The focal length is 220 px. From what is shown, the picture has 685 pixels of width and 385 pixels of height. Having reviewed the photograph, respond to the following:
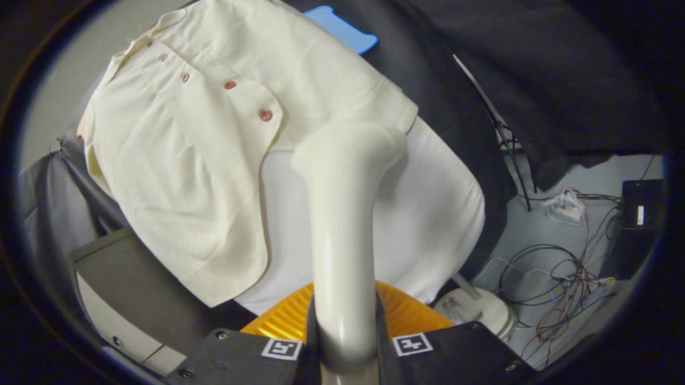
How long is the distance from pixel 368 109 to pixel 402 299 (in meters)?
0.197

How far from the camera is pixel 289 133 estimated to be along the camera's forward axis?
8.63 inches

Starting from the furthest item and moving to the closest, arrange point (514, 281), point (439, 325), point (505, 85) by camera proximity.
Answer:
point (514, 281) → point (505, 85) → point (439, 325)

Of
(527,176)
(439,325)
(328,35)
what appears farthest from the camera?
(527,176)

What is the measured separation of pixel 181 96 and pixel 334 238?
27.5 cm

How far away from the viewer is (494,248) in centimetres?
86.7

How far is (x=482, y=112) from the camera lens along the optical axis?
2.076ft

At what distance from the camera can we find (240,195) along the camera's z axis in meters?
0.215

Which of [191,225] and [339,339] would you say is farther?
[191,225]

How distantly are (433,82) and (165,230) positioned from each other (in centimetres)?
73.7

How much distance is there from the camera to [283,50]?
0.672 feet

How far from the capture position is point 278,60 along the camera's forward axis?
0.207 m

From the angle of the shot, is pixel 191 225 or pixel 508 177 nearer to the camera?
pixel 191 225

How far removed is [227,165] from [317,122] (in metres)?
0.108

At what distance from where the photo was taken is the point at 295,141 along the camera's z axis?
22.1cm

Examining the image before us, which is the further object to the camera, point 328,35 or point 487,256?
point 487,256

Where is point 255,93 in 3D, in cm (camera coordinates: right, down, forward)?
(-9.8, -12.7, 21.0)

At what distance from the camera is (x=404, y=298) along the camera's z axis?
110 mm

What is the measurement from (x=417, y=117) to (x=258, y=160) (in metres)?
0.174

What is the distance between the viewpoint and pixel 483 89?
0.550 meters

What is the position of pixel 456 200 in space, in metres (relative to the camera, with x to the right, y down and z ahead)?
(0.125, 0.010, 0.219)

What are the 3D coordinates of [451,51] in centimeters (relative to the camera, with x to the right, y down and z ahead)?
(37.4, -56.5, 54.1)
